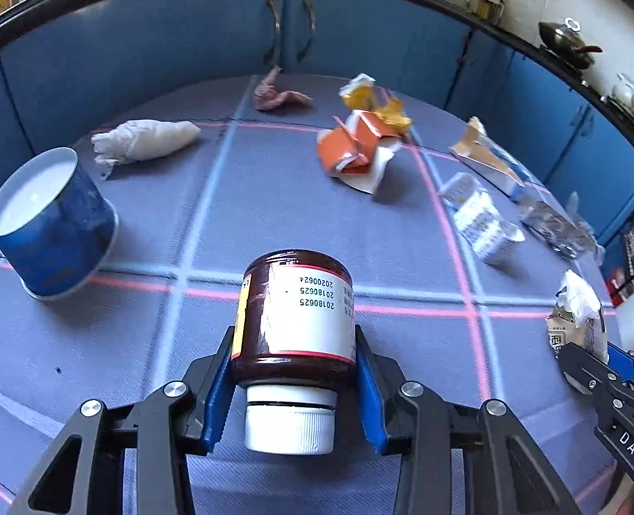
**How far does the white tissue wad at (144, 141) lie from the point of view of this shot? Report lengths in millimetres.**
The camera sees the white tissue wad at (144, 141) at a depth of 170 millimetres.

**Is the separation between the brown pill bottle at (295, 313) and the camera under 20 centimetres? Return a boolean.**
True

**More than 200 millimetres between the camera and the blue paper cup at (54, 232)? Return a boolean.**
False

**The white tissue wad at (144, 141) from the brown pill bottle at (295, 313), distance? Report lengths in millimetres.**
The segment joining the white tissue wad at (144, 141) and the brown pill bottle at (295, 313) has a length of 174 millimetres.

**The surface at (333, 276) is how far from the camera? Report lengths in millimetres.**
The surface at (333, 276) is at a depth of 101 millimetres.

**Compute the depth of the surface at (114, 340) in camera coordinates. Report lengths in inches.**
Seen from the camera, the surface at (114, 340) lies at a depth of 4.4 inches.

